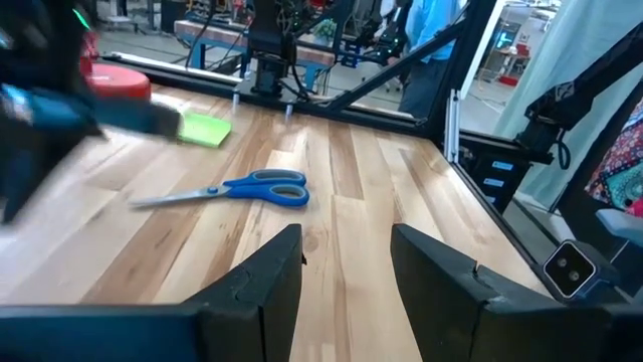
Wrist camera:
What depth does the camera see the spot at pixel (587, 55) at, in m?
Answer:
Measured from the camera, the spot at pixel (587, 55) is 2.259 m away.
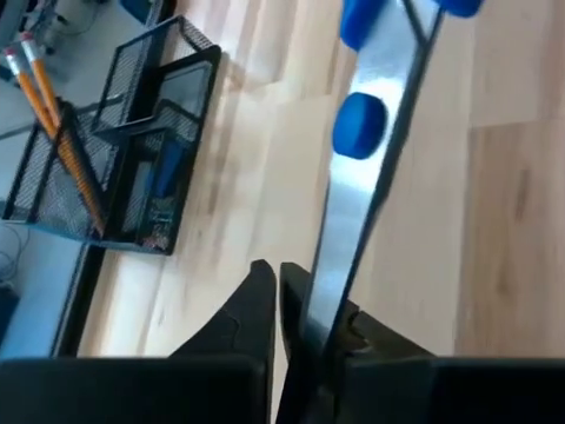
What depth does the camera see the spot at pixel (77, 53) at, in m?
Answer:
Measured from the camera, the spot at pixel (77, 53) is 3.111 m away.
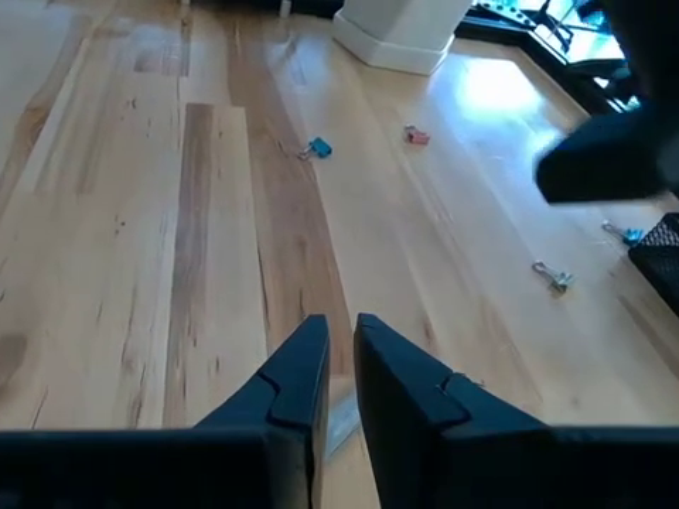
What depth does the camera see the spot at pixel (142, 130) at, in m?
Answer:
Measured from the camera, the spot at pixel (142, 130) is 0.301 m away.
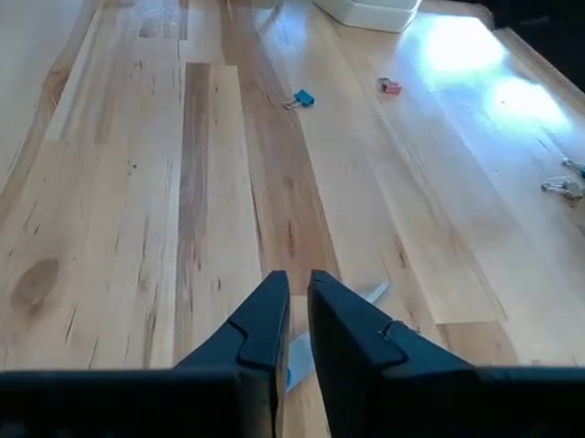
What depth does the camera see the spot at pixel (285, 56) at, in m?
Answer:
Measured from the camera, the spot at pixel (285, 56) is 0.372 m away.
